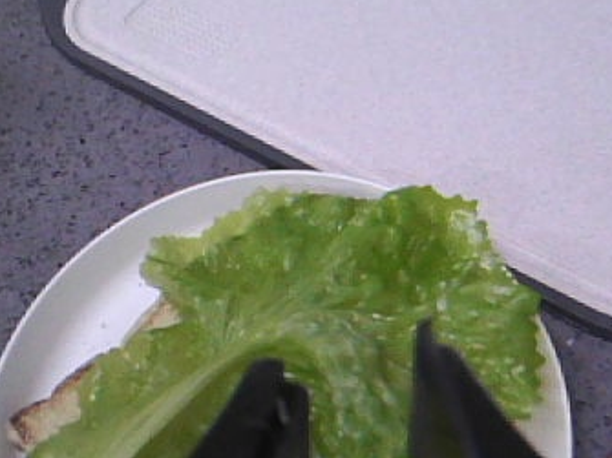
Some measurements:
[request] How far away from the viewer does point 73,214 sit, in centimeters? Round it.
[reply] Around 35 cm.
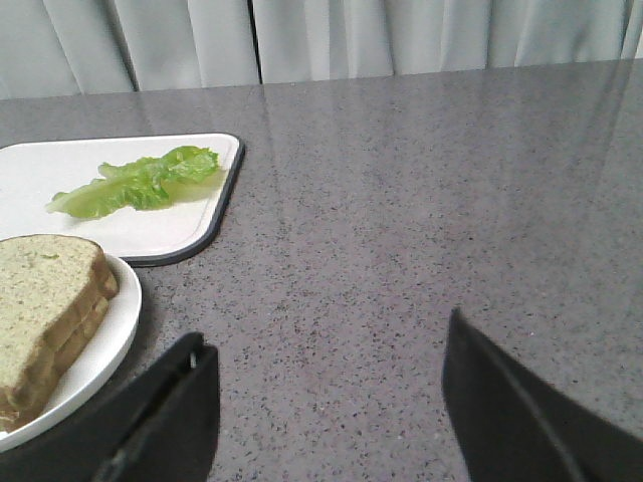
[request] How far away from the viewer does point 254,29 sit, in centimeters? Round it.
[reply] Around 71 cm.
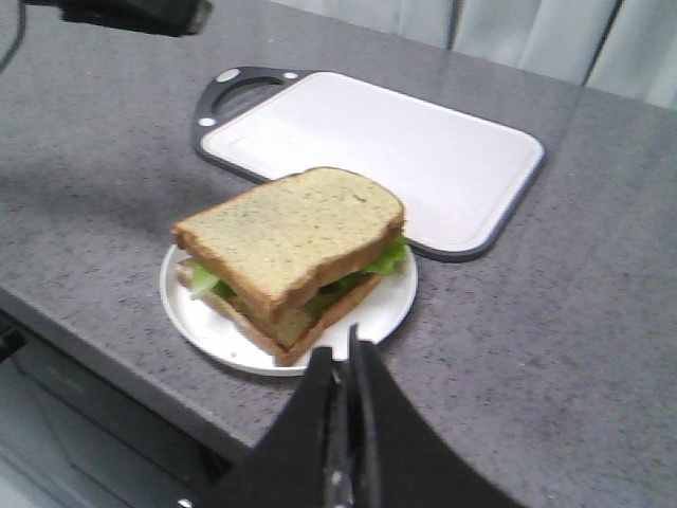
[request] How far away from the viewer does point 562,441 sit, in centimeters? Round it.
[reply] Around 31 cm.
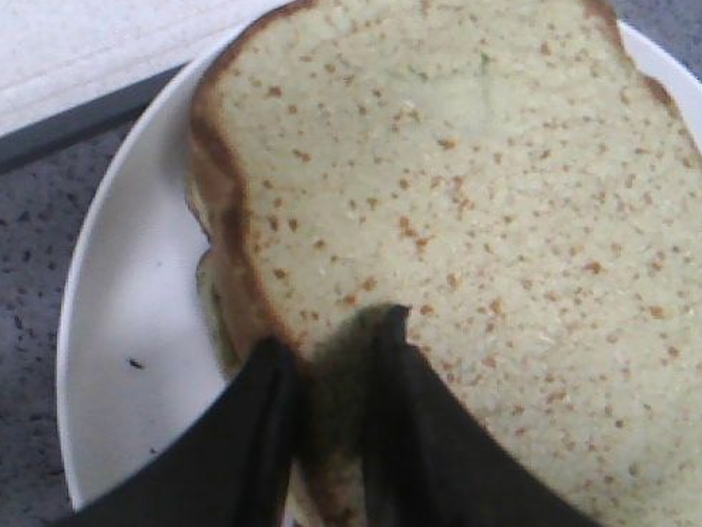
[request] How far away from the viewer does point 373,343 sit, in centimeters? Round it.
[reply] Around 12 cm.
